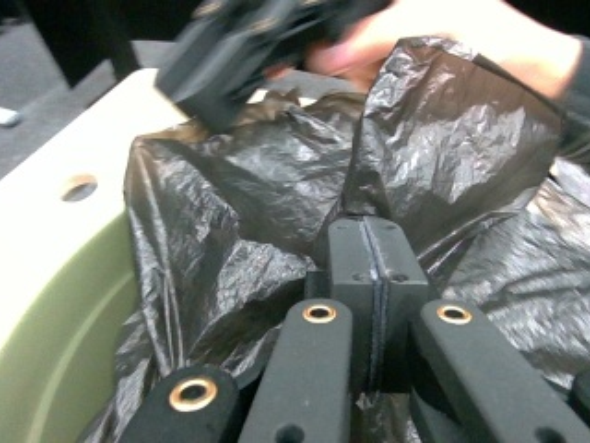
Q1. Of pixel (220, 240) and pixel (253, 133), which sits deeper in the scene?
A1. pixel (253, 133)

Q2. Of pixel (98, 167) and pixel (528, 412), which sits deeper in the scene?
A2. pixel (98, 167)

Q3. Of pixel (382, 259) and pixel (238, 203), which sits deeper in the scene?
A3. pixel (238, 203)

Q4. Please verify whether the lens is less than 20 centimeters from pixel (249, 283). Return a boolean.
A4. true

Q5. What's the 3D distance pixel (253, 133) to pixel (98, 167) (centimetres)?
A5. 37.6

Q6. Tell me the distance between pixel (249, 283) and pixel (528, 412). (in centimetres)
A6. 9.2

